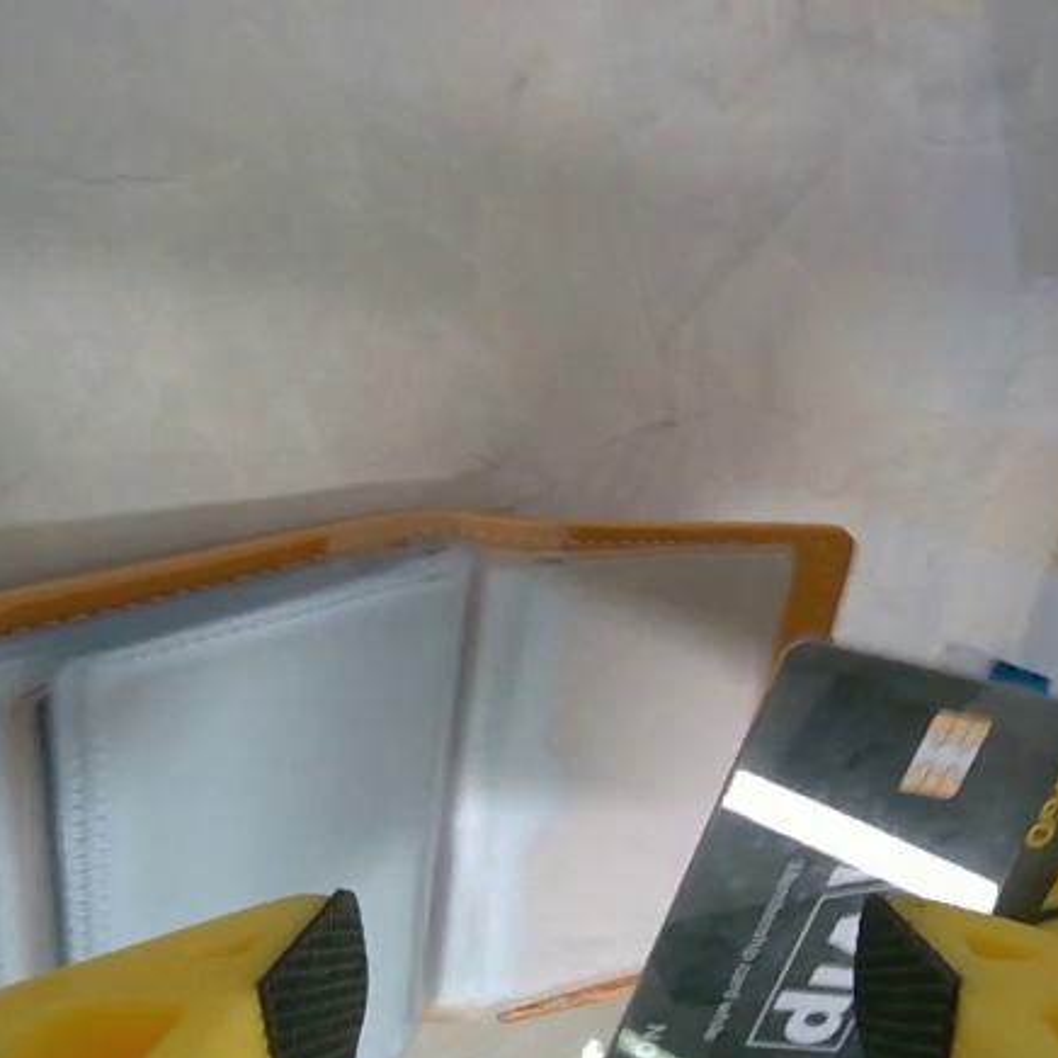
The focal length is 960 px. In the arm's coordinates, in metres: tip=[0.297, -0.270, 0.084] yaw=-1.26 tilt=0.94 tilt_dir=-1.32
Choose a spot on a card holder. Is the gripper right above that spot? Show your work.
Card holder: pixel (586, 593)
Where the gripper would land: (270, 747)
Offset right in the image ≈ 0.056 m
Offset up in the image ≈ 0.000 m
Image right, in the arm's axes = (cos(yaw), sin(yaw)) = (cos(-1.26), sin(-1.26)) = (0.306, -0.952)
Image up, in the arm's axes = (-sin(yaw), cos(yaw)) = (0.952, 0.306)
Move = offset right × image right + offset up × image up = 0.056 × (0.306, -0.952) + 0.000 × (0.952, 0.306) = (0.017, -0.053) m
Goal = tip + move = (0.297, -0.270) + (0.017, -0.053) = (0.314, -0.323) m
Distance to move = √(0.017² + (-0.053)²) = 0.056 m
Lined up (within 0.02 m)? 0.056 ≥ 0.02, so no
